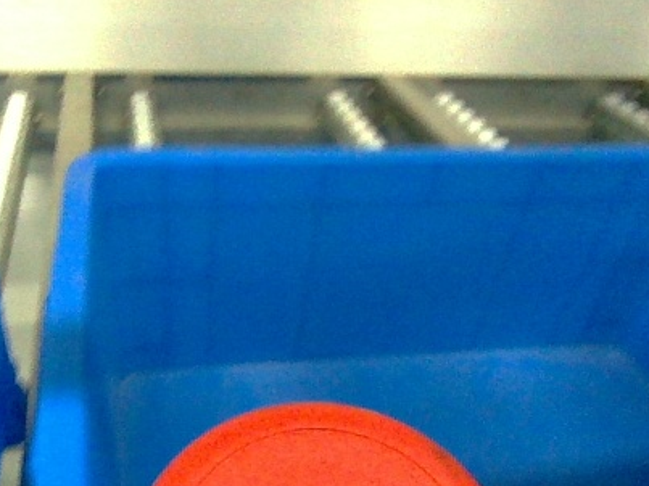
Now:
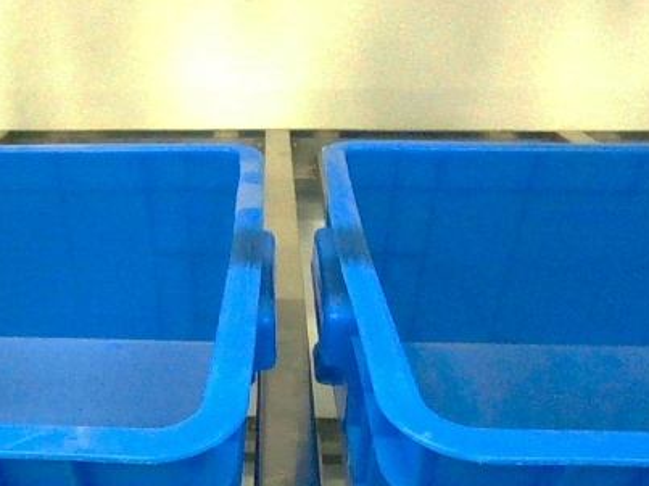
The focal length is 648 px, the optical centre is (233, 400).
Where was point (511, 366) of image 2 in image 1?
[317, 389]
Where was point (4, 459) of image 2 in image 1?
out of view
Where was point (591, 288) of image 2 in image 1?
[396, 300]
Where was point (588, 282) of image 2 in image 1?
[392, 294]
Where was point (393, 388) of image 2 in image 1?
out of view
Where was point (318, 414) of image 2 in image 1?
out of view
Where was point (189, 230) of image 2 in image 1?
out of view
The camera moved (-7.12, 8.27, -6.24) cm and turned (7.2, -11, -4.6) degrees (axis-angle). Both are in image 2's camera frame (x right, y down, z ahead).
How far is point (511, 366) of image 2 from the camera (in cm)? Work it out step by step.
Same point in image 1: (317, 389)
Lens distortion: small
Corrected for the turn = (317, 389) rotated by (-7.2, 11, 4.6) degrees = (447, 485)
Disparity in y = 485 - 366 = 119 px
Pixels from centre = 485 - 400 = 85 px
Depth = (focal length * move down - pixels from centre * move ahead) / disparity = (648 * 8.27 - 85 * (-6.24)) / 119 = (5358.96 - (-530.4)) / 119 = 5889.36 / 119 = 49.5 cm
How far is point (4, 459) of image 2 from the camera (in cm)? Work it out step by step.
Same point in image 1: out of view, so can't triangulate
Depth by eye: about 19.6 cm
